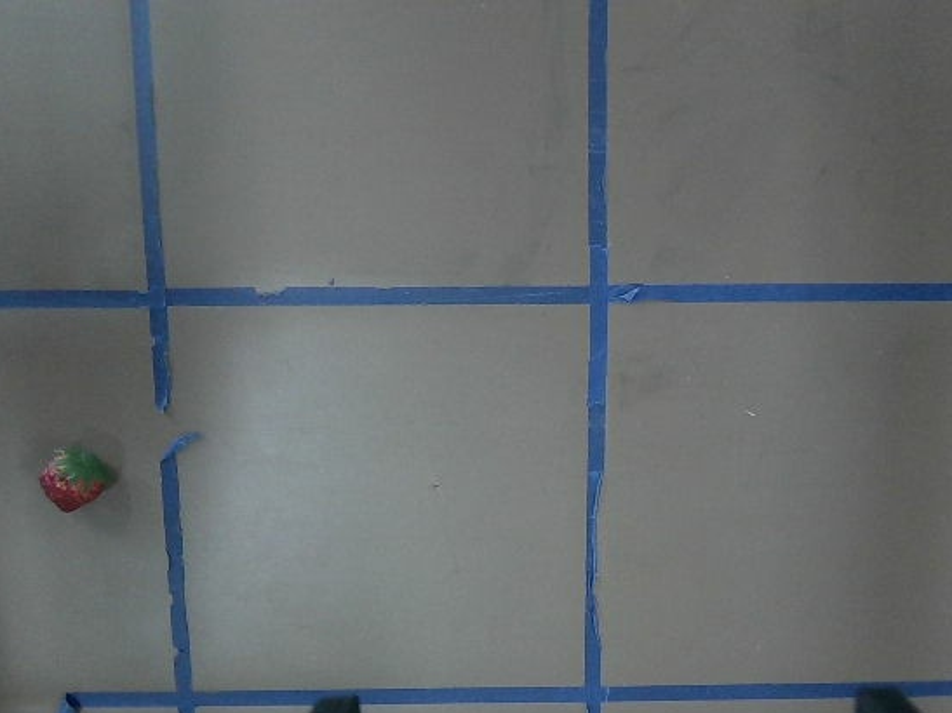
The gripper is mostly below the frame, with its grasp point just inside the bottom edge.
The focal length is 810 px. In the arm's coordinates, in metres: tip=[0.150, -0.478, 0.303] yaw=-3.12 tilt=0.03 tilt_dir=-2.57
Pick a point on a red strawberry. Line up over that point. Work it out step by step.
Red strawberry: pixel (73, 479)
Going straight down, the gripper lands at: (555, 472)
Gap right in the picture ≈ -0.260 m
Gap up in the picture ≈ 0.009 m
Picture right, in the arm's axes = (cos(yaw), sin(yaw)) = (cos(-3.12), sin(-3.12)) = (-1.000, -0.022)
Picture up, in the arm's axes = (-sin(yaw), cos(yaw)) = (0.022, -1.000)
Move = gap right × picture right + gap up × picture up = -0.260 × (-1.000, -0.022) + 0.009 × (0.022, -1.000) = (0.260, -0.003) m
Goal = tip + move = (0.150, -0.478) + (0.260, -0.003) = (0.410, -0.481) m
Distance to move = √(0.260² + (-0.003)²) = 0.260 m
Lined up to begin with (within 0.02 m)? 0.260 ≥ 0.02, so no
